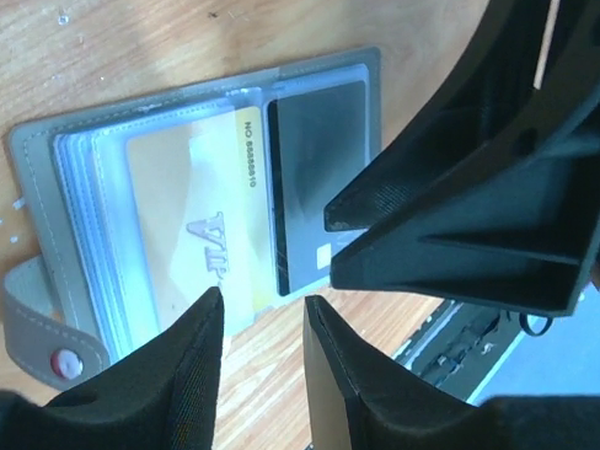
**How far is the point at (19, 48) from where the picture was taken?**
Maybe 0.144 m.

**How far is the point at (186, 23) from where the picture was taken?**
Maybe 0.177 m.

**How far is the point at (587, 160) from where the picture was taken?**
Maybe 0.159 m.

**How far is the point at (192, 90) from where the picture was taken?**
Maybe 0.183 m.

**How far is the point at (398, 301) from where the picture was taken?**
Maybe 0.320 m.

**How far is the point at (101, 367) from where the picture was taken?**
Maybe 0.144 m.

